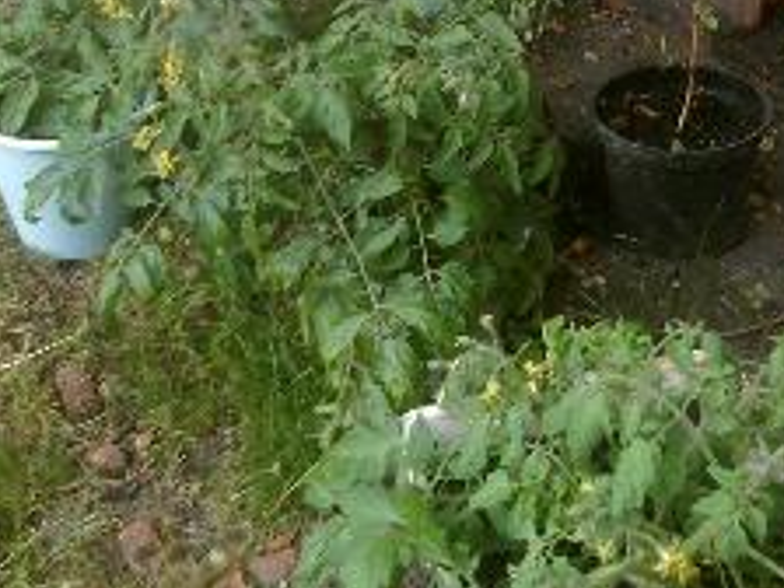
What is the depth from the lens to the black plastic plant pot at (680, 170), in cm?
273.8
